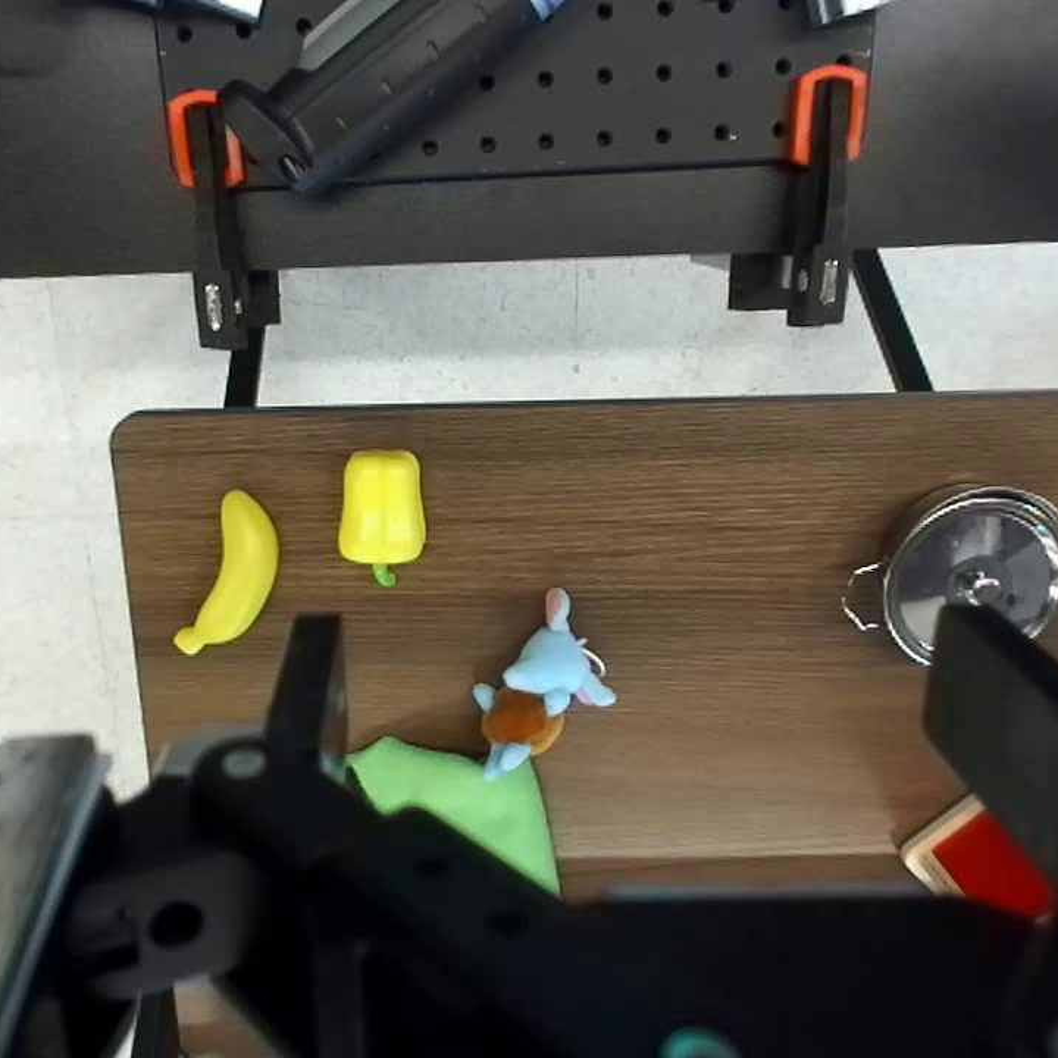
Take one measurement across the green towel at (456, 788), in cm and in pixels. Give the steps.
True span ≈ 12.2 cm
Edge pixels: (368, 746), (549, 834)
Span in pixels = √((549 − 368)² + (834 − 746)²) = 201 px
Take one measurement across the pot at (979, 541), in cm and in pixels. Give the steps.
True span ≈ 10.4 cm
Edge pixels: (896, 642), (1048, 501)
Span in pixels = √((1048 − 896)² + (642 − 501)²) = 207 px
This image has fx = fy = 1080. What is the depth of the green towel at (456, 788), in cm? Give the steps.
Depth = focal length × true span ÷ span in pixels = 1080 × 12.2 ÷ 201 = 65.6 cm
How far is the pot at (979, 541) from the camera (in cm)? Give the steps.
Depth = focal length × true span ÷ span in pixels = 1080 × 10.4 ÷ 207 = 54.3 cm
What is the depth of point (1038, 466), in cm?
57.5
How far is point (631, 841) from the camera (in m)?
0.667
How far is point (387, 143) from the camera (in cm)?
46.3
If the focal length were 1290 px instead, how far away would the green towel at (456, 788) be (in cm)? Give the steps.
Depth = focal length × true span ÷ span in pixels = 1290 × 12.2 ÷ 201 = 78.3 cm
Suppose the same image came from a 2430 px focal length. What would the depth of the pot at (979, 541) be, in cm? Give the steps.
Depth = focal length × true span ÷ span in pixels = 2430 × 10.4 ÷ 207 = 122.1 cm
